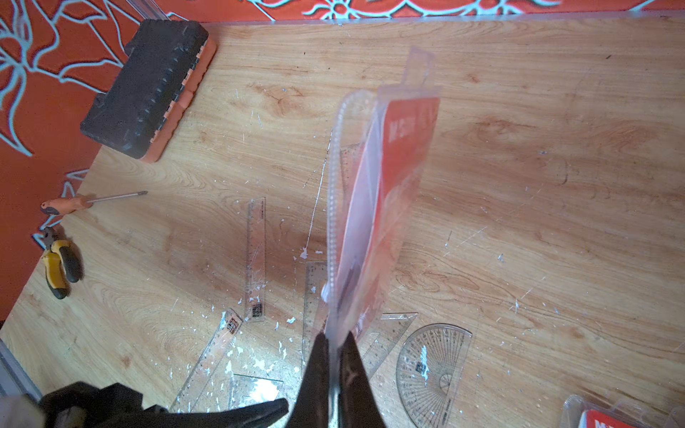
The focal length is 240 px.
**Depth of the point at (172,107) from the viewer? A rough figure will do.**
Its depth is about 0.45 m.

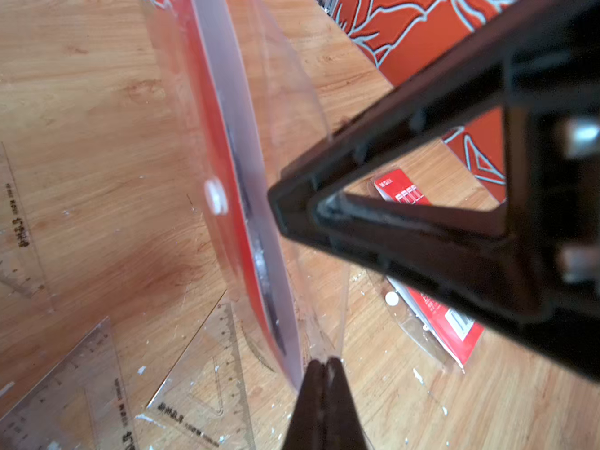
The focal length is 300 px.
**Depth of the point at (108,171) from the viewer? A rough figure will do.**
Its depth is about 0.27 m.

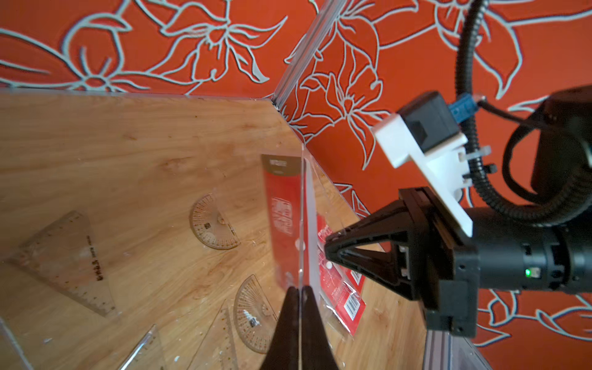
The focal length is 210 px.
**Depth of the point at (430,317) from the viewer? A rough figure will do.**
Its depth is about 0.15 m.

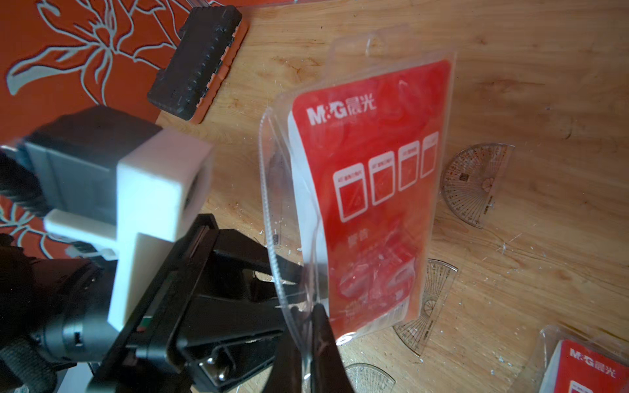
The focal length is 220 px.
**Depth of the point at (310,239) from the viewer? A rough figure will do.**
Its depth is about 0.10 m.

